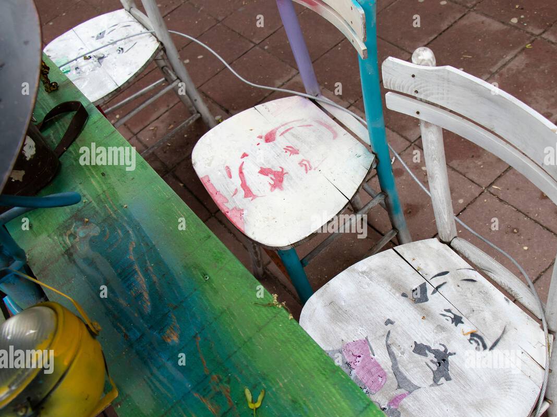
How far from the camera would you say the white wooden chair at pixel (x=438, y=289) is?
129.0 cm from the camera.
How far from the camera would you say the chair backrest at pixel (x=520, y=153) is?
112.4 cm from the camera.
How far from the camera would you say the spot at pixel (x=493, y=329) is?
122.9 cm from the camera.
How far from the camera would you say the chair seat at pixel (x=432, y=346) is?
123.1 cm from the camera.
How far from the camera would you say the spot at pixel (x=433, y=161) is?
123.5 cm from the camera.
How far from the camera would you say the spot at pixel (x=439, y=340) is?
123.5 cm from the camera.
